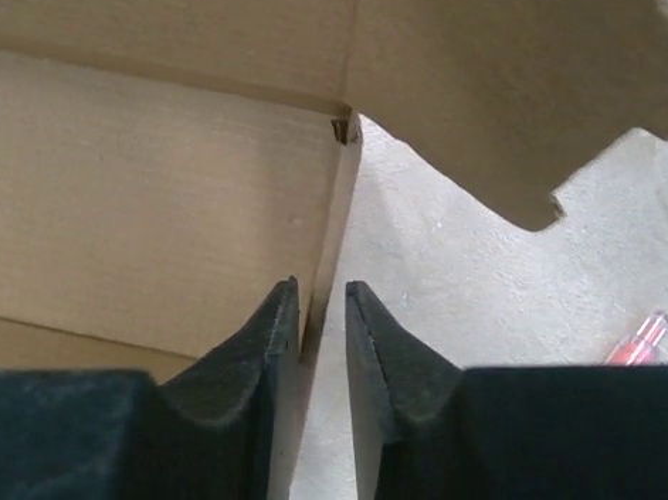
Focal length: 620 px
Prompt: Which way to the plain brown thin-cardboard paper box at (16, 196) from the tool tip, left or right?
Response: left

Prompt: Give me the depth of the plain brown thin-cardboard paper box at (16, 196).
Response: around 7.2in

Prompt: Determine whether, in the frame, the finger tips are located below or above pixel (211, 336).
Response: above

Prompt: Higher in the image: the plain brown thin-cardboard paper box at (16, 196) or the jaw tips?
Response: the plain brown thin-cardboard paper box at (16, 196)

